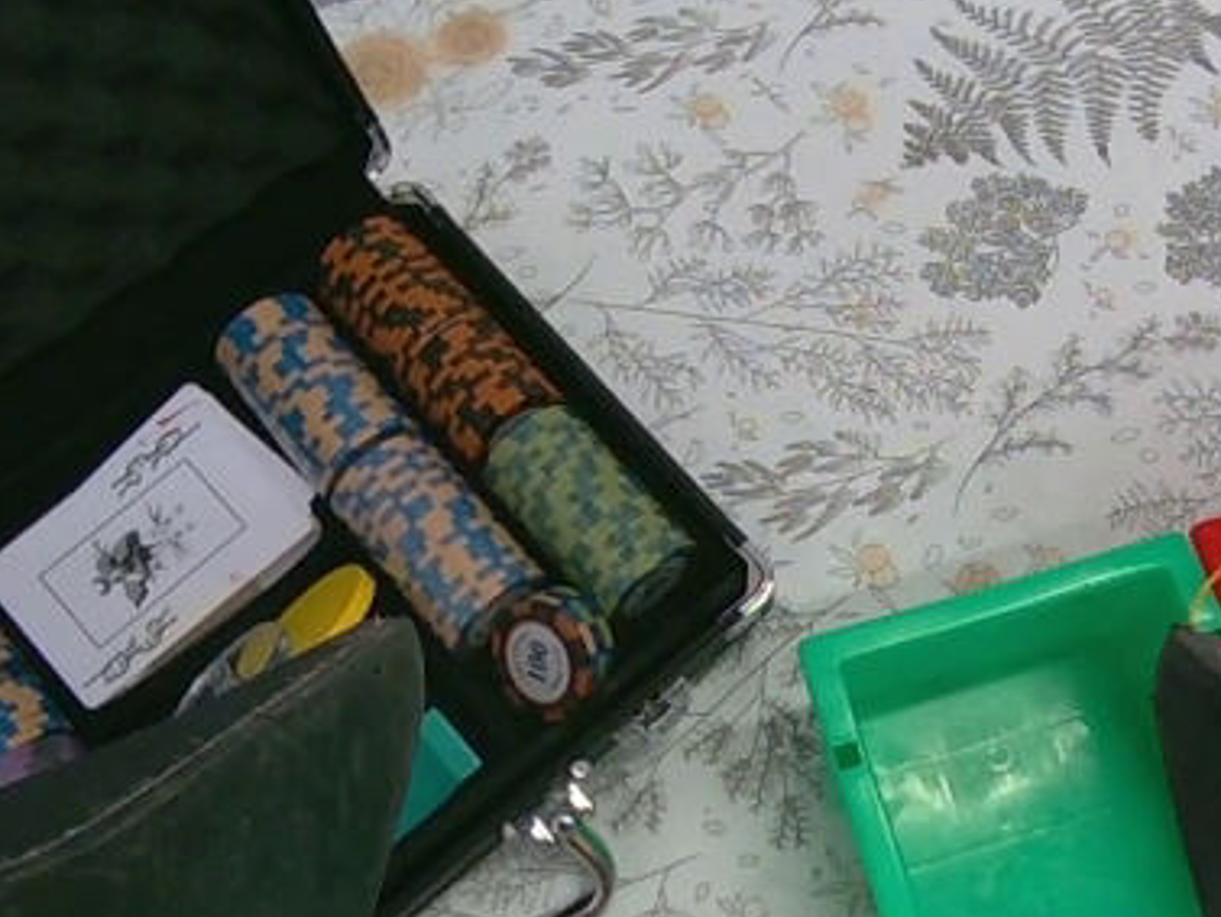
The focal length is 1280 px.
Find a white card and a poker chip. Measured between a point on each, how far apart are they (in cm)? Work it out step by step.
White card: pixel (195, 516), depth ≈ 42.2 cm
Poker chip: pixel (548, 474), depth ≈ 41.0 cm
Difference across the image ≈ 12.1 cm
Depth difference = 42.2 − 41.0 = 1.2 cm
Distance = √(difference across the image² + depth difference²) = √(12.1² + 1.2²) = 12.2 cm
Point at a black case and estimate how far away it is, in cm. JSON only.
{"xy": [82, 121], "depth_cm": 39.0}
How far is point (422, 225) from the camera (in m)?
0.45
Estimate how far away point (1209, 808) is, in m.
0.13
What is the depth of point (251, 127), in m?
0.43
